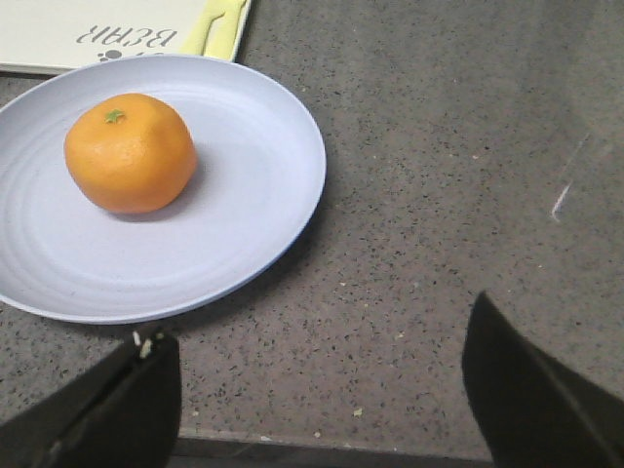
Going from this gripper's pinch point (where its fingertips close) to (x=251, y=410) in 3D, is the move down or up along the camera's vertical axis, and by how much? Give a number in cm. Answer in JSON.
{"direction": "down", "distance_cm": 6.0}

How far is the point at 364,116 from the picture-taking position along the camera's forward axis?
376mm

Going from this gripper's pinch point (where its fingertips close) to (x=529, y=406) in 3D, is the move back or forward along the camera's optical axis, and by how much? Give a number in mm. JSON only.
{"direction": "back", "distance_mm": 32}

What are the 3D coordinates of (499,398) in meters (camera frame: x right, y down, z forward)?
(0.038, 0.035, 0.096)

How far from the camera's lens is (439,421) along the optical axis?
235 mm

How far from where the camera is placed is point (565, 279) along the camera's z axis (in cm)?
28.7

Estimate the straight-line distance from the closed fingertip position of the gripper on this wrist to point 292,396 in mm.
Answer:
135

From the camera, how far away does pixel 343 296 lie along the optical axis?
276 millimetres

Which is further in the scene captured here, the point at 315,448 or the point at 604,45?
the point at 604,45

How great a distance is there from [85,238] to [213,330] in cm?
10.5

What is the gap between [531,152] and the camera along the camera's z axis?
0.355 metres

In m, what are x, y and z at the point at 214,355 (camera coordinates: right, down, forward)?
(-0.049, 0.069, 0.252)

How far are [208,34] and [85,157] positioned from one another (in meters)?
0.211

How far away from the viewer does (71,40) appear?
0.427 meters

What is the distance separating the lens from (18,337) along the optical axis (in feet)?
0.841

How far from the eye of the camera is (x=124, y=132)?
0.269 m

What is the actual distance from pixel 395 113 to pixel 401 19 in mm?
141

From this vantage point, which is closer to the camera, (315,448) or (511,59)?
(315,448)

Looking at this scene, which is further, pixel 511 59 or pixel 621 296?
pixel 511 59

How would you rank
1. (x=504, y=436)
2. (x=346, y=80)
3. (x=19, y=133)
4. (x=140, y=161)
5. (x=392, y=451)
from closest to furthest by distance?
(x=504, y=436)
(x=392, y=451)
(x=140, y=161)
(x=19, y=133)
(x=346, y=80)

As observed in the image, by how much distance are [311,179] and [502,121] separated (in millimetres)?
176

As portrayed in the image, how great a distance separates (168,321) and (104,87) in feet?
0.641

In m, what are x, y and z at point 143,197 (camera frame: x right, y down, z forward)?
(-0.095, -0.014, 0.276)

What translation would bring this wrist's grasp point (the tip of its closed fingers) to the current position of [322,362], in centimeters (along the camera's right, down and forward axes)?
(0.4, 4.1, 13.4)

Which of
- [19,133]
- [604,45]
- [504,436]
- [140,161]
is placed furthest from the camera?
[604,45]

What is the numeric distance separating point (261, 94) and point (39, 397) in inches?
9.22

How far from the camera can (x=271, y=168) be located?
1.083 feet
